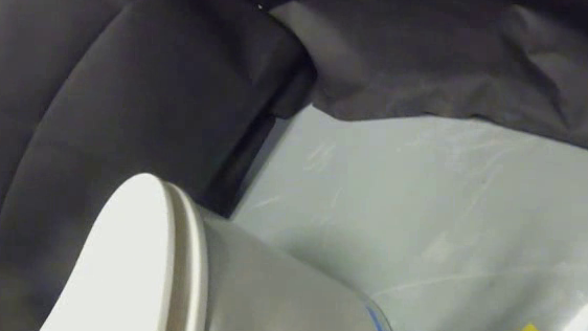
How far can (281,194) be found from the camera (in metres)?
0.974

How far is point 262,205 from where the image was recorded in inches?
39.26

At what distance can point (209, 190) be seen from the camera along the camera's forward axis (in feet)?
3.423

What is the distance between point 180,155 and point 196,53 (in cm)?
33.3

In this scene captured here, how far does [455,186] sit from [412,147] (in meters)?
0.161

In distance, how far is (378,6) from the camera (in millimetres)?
689

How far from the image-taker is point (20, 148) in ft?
2.049

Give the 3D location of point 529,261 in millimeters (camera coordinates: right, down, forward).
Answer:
(409, 147, 445)

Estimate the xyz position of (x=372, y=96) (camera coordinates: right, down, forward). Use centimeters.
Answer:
(22.4, -23.0, 92.3)

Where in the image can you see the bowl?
(277, 311)

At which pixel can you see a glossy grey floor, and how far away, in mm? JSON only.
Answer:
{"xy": [488, 216], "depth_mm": 548}

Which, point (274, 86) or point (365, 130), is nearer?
point (365, 130)

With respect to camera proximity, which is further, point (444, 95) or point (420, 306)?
point (444, 95)

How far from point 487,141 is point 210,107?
702 millimetres

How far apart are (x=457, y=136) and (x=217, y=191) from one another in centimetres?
74.8

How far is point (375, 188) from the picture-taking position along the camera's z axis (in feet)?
2.507

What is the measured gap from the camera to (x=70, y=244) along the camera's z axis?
2.584 feet

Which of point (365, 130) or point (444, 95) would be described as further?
point (365, 130)

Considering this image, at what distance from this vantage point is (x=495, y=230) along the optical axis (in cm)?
52.1
